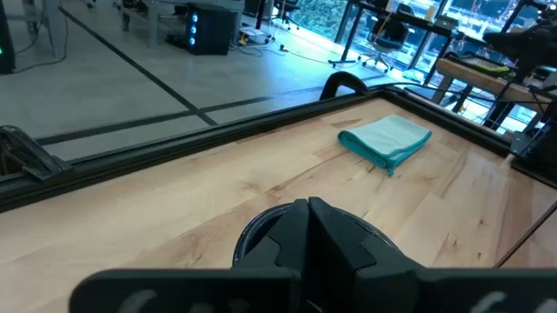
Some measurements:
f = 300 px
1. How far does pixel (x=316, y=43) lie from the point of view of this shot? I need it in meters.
5.21
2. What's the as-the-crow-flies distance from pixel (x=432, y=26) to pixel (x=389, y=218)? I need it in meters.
3.84
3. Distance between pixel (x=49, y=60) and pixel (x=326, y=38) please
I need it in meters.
3.92
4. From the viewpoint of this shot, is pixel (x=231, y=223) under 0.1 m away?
No.
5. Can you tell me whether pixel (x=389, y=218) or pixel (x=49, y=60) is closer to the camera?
pixel (x=389, y=218)
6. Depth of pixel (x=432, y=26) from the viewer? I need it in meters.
3.42
